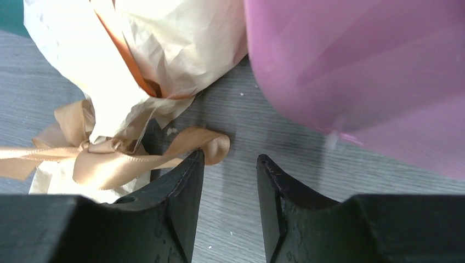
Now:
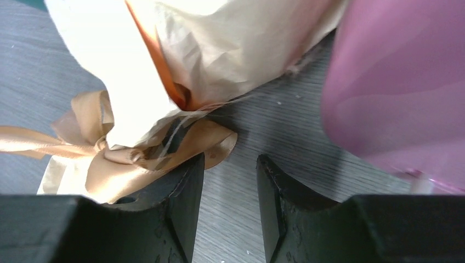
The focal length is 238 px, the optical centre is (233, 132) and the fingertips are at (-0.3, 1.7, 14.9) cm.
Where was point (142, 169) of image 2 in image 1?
[126, 156]
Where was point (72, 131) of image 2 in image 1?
[56, 139]
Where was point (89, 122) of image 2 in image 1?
[72, 127]
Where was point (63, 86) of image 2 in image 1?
[43, 107]
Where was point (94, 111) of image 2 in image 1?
[77, 117]
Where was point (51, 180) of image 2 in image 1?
[39, 188]
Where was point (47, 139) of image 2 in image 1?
[32, 148]
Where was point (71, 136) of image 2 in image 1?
[55, 142]
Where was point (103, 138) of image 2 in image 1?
[87, 141]
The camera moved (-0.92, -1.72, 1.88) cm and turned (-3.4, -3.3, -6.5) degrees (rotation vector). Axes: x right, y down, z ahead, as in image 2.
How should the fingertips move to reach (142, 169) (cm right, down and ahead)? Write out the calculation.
In image 1: (126, 156)
Lens distortion: small
Without the rotation = (126, 156) rotated by (3.4, 3.3, 6.5) degrees = (141, 130)
Shift in y = 130 - 169 = -39 px
Pixels from centre = 130 - 132 = -2 px
Depth = (focal length · move down - pixels from centre · move ahead) / shift = (238 · (-1.72) - (-2) · 1.88) / (-39) = (-409.36 - (-3.76)) / (-39) = -405.6 / (-39) = 10.4 cm
Right of the camera = (x - centre x) · depth / focal length = (142 - 233) · 10.4 / 238 = -4.0 cm
Down from the camera = (y - centre y) · depth / focal length = (169 - 132) · 10.4 / 238 = 1.6 cm
Offset = (right, down, depth) - fingertips = (-4.0, 1.6, 10.4) - (-0.3, 1.7, 14.9) = (-3.7, -0.1, -4.5) cm
Between the fingers? no
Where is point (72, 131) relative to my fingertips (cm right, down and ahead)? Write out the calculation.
In image 1: (56, 139)
Lens distortion: small
Without the rotation = (56, 139) rotated by (3.4, 3.3, 6.5) degrees = (77, 106)
Shift in y = 106 - 131 = -25 px
Pixels from centre = 106 - 132 = -26 px
Depth = (focal length · move down - pixels from centre · move ahead) / shift = (238 · (-1.72) - (-26) · 1.88) / (-25) = (-409.36 - (-48.88)) / (-25) = -360.48 / (-25) = 14.4 cm
Right of the camera ≈ -9.9 cm
Down from the camera ≈ 0.0 cm
Offset = (right, down, depth) - fingertips = (-9.9, 0.0, 14.4) - (-0.3, 1.7, 14.9) = (-9.6, -1.7, -0.5) cm
Between the fingers? no
